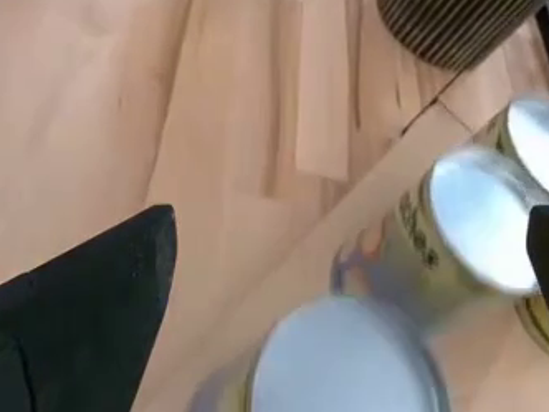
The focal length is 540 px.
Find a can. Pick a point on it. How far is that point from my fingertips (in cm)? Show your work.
Where the fingertips would meet: at (362, 223), depth ≈ 10.9 cm
Can: at (440, 258), depth ≈ 21.5 cm
Forward = object depth - fingertip depth = 21.5 - 10.9 = 10.6 cm
Right of the fingertips ≈ 4.2 cm
Down from the fingertips ≈ 3.2 cm
Straight-line distance = sqrt(forward^2 + right^2 + down^2) = sqrt(10.6^2 + 4.2^2 + 3.2^2) = 11.8 cm
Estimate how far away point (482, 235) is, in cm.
21.7
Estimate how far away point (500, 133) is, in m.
0.27
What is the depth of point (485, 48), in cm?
48.8
